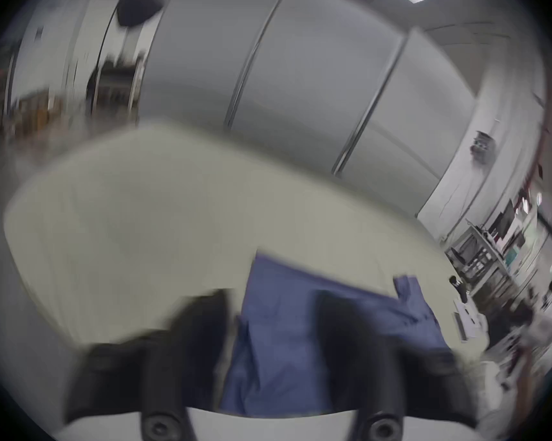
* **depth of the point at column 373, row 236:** 74.8 centimetres
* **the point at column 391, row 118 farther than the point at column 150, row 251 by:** 90.1 centimetres
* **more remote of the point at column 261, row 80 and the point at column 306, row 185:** the point at column 261, row 80
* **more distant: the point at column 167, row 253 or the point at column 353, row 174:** the point at column 353, row 174
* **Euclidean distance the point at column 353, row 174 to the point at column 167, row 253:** 158.7 centimetres
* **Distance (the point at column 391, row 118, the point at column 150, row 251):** 179.4 centimetres
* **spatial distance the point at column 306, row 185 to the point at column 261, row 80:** 94.0 centimetres
